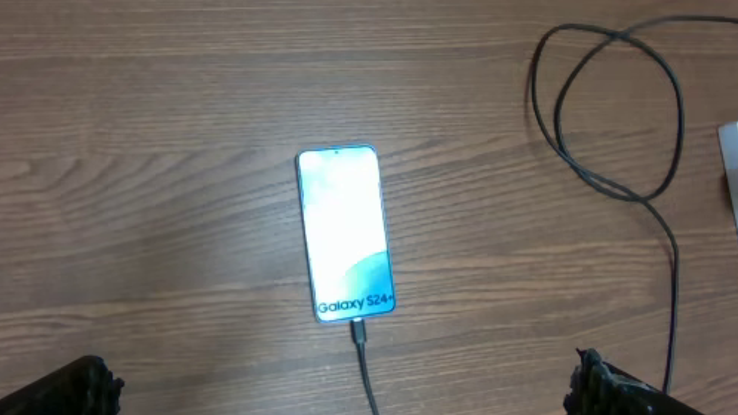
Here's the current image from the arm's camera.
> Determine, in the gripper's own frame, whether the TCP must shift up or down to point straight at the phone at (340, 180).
You'd move down.
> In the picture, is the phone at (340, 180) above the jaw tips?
Yes.
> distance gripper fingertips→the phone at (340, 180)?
About 35.7 centimeters from the phone.
